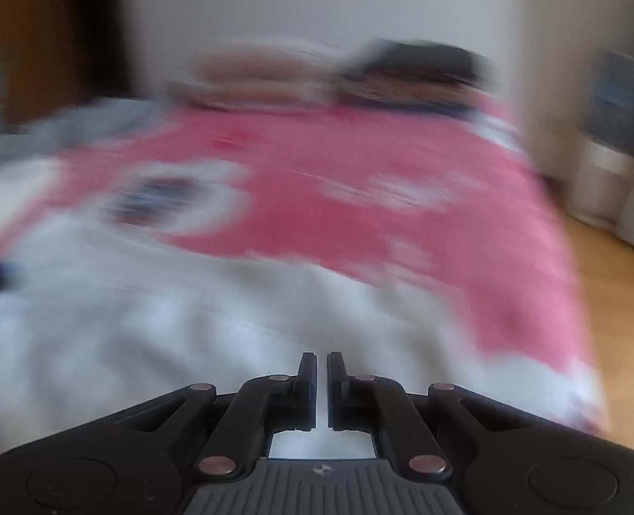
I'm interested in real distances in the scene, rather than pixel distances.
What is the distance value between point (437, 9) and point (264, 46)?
1021mm

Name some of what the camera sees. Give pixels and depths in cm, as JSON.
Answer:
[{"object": "cabinet", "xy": [610, 137], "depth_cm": 110.0}]

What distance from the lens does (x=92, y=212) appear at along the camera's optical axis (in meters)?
0.40

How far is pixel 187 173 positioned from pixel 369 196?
0.891 ft

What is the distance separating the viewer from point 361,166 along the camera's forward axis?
1.512ft

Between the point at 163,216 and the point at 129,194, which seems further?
the point at 129,194

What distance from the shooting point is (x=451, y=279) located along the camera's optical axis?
280 mm

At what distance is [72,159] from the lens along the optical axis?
0.54 m

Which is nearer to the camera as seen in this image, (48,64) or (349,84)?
(349,84)

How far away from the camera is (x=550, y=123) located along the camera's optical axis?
1279mm

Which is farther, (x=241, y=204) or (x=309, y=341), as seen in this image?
(x=241, y=204)

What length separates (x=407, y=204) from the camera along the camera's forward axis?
374mm

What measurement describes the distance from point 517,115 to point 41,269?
5.578ft

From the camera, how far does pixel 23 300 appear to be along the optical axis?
0.28 m

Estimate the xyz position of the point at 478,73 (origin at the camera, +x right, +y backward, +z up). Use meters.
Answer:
(0.294, -0.551, 0.342)

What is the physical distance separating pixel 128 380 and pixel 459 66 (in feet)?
2.25

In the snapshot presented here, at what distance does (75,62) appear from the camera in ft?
5.45

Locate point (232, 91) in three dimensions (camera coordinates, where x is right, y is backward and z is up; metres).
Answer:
(-0.189, -0.730, 0.371)
